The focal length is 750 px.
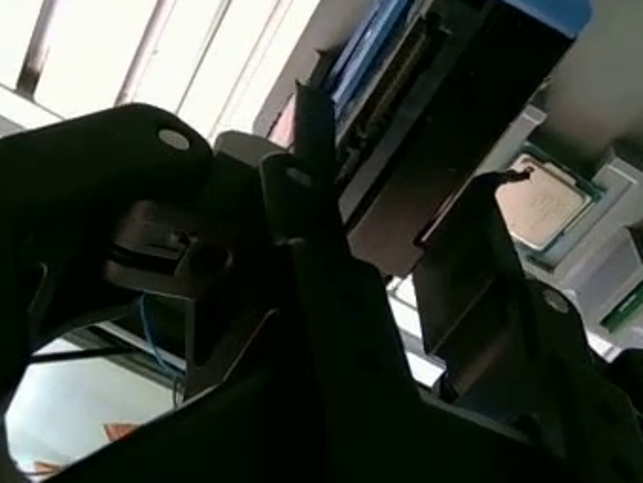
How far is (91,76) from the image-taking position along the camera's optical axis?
0.984ft

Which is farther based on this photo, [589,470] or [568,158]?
[568,158]

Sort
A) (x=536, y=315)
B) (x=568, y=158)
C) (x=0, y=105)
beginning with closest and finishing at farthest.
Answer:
(x=536, y=315) < (x=568, y=158) < (x=0, y=105)

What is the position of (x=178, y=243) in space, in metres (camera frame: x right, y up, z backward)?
(-0.020, 0.000, -0.108)

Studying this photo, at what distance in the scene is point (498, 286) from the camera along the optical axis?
12.4 centimetres

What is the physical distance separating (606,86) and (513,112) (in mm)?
157

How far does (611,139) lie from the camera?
10.71 inches

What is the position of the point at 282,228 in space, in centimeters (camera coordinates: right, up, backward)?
(-0.5, 0.2, -10.2)

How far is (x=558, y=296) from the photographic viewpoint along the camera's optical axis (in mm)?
122

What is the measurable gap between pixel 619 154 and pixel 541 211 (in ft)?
0.11

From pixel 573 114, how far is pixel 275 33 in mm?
114

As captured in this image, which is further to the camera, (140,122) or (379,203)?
(379,203)

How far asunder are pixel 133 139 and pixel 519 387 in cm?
6.5

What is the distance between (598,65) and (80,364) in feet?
4.06

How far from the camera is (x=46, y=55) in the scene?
29.9 cm

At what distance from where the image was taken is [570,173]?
10.68 inches

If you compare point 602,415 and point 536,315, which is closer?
point 602,415

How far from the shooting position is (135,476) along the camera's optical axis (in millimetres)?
66

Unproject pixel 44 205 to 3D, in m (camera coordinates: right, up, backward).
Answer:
(-0.032, 0.004, -0.087)

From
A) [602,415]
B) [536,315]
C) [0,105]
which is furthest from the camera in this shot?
[0,105]

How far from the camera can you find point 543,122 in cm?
27.0

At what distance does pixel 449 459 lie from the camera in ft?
0.26
